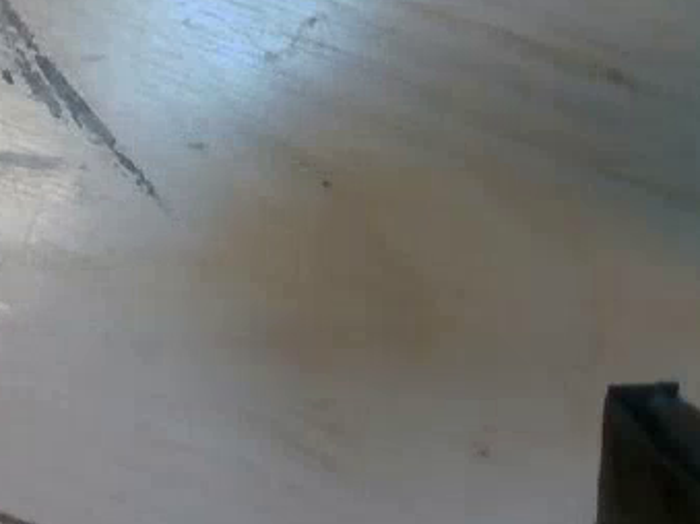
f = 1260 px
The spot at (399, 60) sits 234 mm from the camera.
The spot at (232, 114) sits 238 mm from the camera.
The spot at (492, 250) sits 242 mm from the camera.
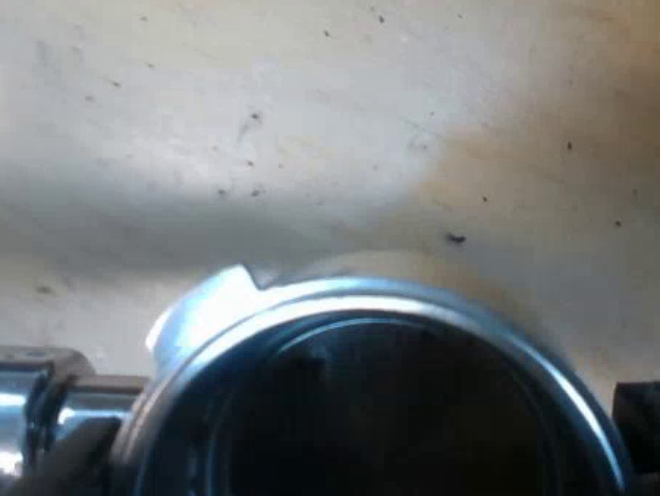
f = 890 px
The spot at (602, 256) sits 193 mm from the camera.
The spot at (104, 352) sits 229 mm from the camera.
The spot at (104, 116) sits 215 mm from the camera.
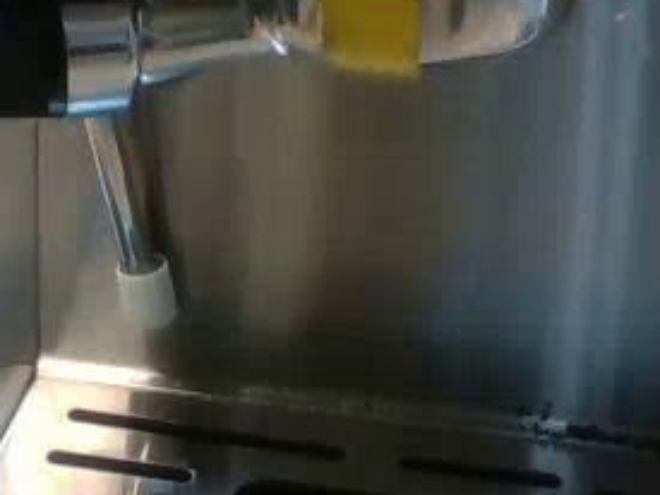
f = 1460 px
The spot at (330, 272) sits 341 mm from the camera.
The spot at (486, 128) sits 320 mm from the camera.
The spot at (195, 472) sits 332 mm from the camera.
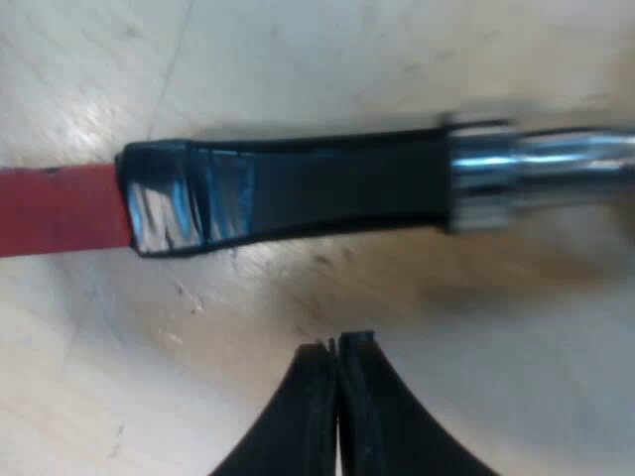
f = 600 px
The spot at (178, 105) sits 149 mm from the camera.
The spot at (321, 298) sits 155 mm from the camera.
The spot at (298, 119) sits 144 mm from the camera.
